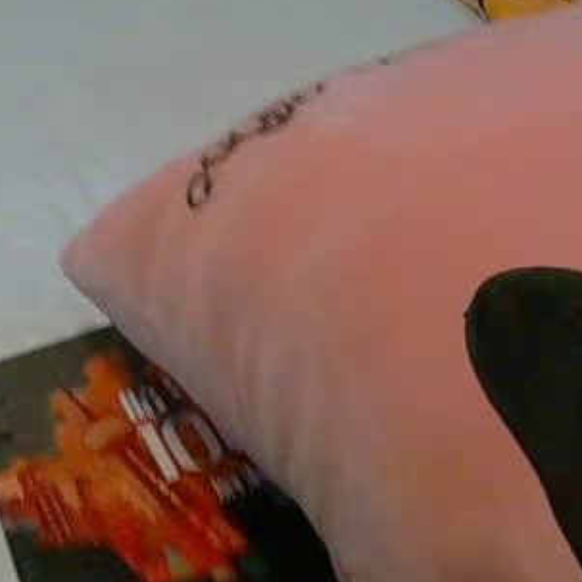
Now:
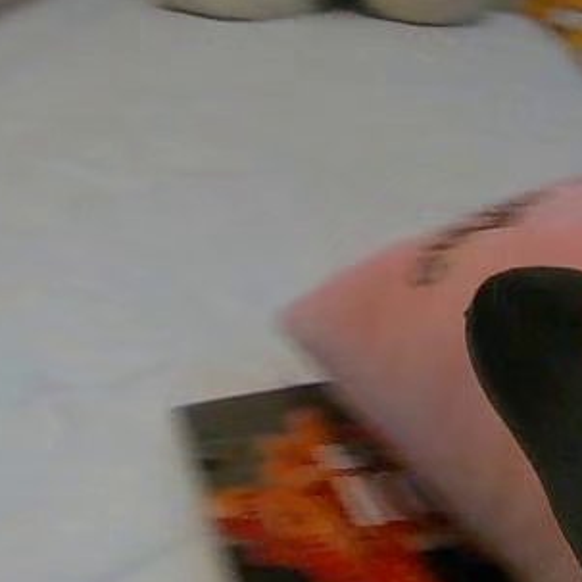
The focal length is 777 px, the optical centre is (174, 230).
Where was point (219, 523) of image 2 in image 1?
[5, 506]
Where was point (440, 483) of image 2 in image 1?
[229, 430]
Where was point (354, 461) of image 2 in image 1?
[153, 408]
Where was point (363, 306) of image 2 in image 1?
[138, 239]
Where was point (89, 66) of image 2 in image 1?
out of view
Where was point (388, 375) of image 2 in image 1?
[167, 316]
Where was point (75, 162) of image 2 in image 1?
out of view
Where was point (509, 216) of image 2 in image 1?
[284, 118]
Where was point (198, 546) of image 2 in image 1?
out of view
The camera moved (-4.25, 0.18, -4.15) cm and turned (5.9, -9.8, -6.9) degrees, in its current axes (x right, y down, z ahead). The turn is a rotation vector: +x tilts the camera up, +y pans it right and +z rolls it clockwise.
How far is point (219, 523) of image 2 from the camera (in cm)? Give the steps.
Match in image 1: (5, 506)
Lens distortion: small
Without the rotation = (5, 506) rotated by (-5.9, 9.8, 6.9) degrees = (99, 576)
Shift in x = 99 − 219 = -120 px
Pixels from centre = 99 − 174 = -75 px
Depth = (focal length × move right − pixels from centre × move ahead) ÷ shift = (777 × (-4.25) − (-75) × (-4.15)) ÷ (-120) = (-3302.25 − 311.25) ÷ (-120) = -3613.5 ÷ (-120) = 30.1 cm
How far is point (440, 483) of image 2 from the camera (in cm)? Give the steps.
Match in image 1: (229, 430)
Lens distortion: small
Without the rotation = (229, 430) rotated by (-5.9, 9.8, 6.9) degrees = (338, 538)
Shift in x = 338 − 440 = -102 px
Pixels from centre = 338 − 174 = 164 px
Depth = (focal length × move right − pixels from centre × move ahead) ÷ shift = (777 × (-4.25) − 164 × (-4.15)) ÷ (-102) = (-3302.25 − (-680.6)) ÷ (-102) = -2621.65 ÷ (-102) = 25.7 cm
